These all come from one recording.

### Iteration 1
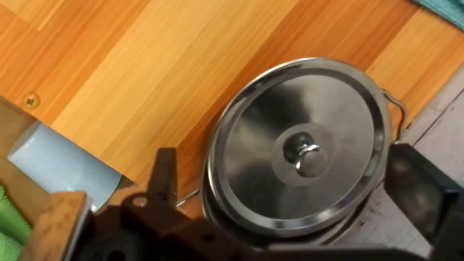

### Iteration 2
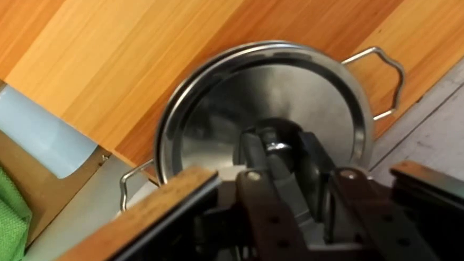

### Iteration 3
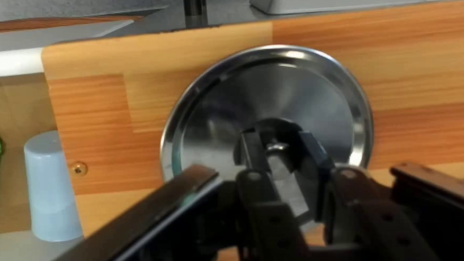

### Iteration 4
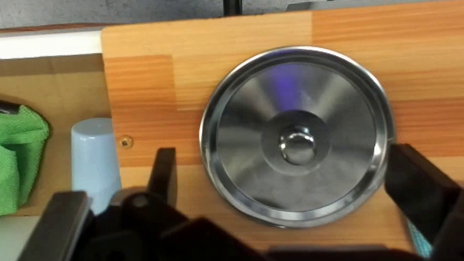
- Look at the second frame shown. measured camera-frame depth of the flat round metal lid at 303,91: 18.0 cm.
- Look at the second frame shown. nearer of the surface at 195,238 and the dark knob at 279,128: The surface at 195,238.
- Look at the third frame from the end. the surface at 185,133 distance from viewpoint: 18.2 cm.
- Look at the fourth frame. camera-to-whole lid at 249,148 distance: 20.5 cm.
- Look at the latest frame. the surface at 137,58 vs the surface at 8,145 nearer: The surface at 137,58.
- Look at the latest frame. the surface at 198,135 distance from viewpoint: 20.5 cm.
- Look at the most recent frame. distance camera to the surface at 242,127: 20.2 cm.
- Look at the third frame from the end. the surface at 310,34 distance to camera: 18.9 cm.
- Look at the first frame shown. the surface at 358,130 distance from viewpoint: 20.3 cm.
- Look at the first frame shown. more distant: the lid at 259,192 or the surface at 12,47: The lid at 259,192.
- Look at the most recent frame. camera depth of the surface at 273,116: 19.9 cm.
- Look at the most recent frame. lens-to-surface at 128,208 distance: 10.7 cm.
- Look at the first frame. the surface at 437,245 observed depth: 9.0 cm.
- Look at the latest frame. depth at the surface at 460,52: 18.4 cm.
